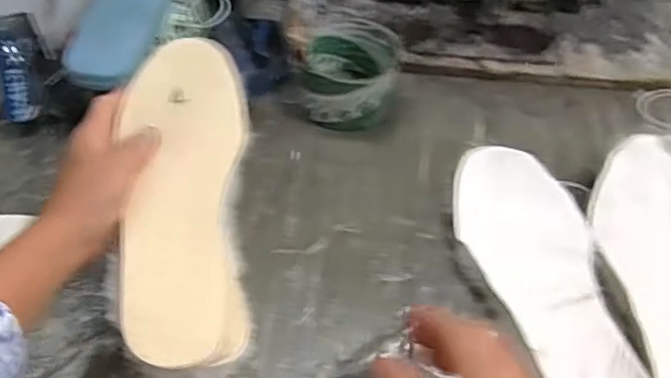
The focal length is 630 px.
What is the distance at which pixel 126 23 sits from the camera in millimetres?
530

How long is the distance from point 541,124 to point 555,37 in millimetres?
95

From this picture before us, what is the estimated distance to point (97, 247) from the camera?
37.8 cm

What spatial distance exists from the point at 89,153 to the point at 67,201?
3.9 centimetres

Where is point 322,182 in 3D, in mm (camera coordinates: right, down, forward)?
(-16, -6, 556)

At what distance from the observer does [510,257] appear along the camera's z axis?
1.685ft

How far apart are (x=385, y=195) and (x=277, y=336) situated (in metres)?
0.158

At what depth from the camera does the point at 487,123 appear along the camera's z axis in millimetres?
602

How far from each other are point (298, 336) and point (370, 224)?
4.62 inches

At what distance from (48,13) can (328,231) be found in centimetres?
35.6

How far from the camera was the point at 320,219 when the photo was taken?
53.1 centimetres

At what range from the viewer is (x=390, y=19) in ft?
2.139

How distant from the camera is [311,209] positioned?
53.6 cm

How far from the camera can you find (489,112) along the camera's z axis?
61.0 cm

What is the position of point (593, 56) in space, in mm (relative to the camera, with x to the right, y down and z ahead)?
(222, -119, 648)

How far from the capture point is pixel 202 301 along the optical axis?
374 mm

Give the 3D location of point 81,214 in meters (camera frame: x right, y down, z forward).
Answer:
(-0.160, 0.016, 0.370)

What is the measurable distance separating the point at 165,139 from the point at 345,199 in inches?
6.89
